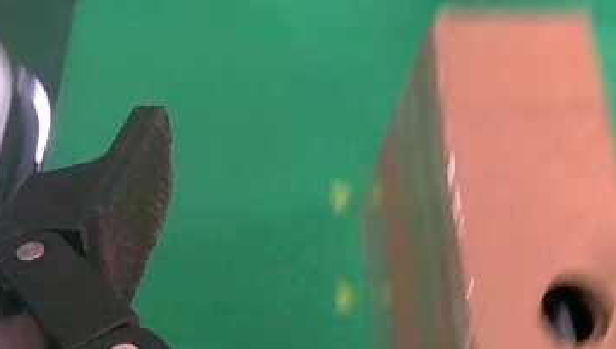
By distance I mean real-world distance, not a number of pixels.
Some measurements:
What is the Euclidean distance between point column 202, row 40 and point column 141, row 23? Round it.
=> 5 centimeters
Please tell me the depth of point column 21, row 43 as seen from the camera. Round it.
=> 52 centimeters
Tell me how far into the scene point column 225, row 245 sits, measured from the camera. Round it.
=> 45 centimeters
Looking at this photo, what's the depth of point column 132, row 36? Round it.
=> 50 centimeters
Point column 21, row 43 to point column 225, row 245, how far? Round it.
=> 21 centimeters
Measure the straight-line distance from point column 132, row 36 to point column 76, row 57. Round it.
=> 4 centimeters
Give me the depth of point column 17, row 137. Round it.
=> 50 centimeters
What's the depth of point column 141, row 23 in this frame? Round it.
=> 50 centimeters
